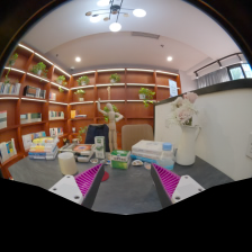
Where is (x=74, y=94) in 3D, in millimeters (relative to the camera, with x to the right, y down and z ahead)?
(-1473, -896, 2415)

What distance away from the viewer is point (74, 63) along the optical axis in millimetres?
1875

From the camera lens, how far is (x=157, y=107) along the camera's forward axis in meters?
1.337

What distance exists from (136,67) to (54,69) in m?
2.144

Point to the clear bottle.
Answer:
[168,155]

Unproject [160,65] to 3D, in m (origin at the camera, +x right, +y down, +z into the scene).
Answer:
(0.934, -1.653, 2.240)

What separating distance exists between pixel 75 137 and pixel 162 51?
124.50 inches

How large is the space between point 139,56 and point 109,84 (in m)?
1.030

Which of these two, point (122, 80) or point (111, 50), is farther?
point (122, 80)

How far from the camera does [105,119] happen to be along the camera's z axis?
2.518m

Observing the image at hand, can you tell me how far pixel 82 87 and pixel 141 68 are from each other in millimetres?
1632

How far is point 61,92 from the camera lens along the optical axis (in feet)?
7.012

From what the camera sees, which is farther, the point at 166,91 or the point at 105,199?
the point at 166,91

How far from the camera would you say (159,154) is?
493mm

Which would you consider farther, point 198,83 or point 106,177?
point 198,83

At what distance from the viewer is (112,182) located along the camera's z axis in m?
0.368

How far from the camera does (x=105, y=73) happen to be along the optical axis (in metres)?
2.372

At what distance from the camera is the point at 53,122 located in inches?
73.53
